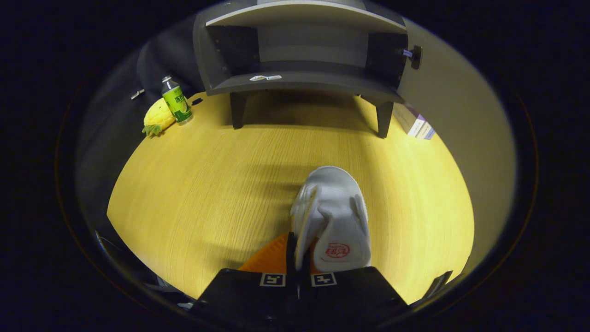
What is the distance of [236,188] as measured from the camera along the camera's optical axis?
222 mm

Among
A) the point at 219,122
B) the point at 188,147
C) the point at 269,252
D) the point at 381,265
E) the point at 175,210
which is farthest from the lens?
the point at 219,122

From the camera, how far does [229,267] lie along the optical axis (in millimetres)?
152

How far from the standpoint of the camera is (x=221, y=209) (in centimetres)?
20.1

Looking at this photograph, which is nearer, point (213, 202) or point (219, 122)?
point (213, 202)

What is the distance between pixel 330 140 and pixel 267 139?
12.1 cm

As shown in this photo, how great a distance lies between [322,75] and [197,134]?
322 millimetres

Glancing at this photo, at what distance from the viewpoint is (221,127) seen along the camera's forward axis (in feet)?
1.02

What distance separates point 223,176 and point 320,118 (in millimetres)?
247

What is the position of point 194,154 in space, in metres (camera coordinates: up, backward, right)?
(0.042, -0.265, -0.223)

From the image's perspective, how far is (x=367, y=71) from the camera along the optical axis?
0.27 meters

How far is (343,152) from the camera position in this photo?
0.26 m

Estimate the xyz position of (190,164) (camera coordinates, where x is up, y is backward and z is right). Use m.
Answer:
(0.018, -0.250, -0.221)

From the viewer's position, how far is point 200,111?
0.38 meters

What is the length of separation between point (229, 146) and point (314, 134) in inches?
6.73

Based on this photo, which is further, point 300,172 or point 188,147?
point 188,147

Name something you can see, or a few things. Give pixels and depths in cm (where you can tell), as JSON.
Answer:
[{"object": "table", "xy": [208, 184], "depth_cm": 22.5}, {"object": "door", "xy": [453, 120]}, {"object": "green bottle", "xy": [176, 99]}, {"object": "shoe cabinet", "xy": [304, 81], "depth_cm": 19.2}, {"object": "yellow pineapple toy", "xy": [158, 118]}]

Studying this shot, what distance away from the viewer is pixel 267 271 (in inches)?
2.98
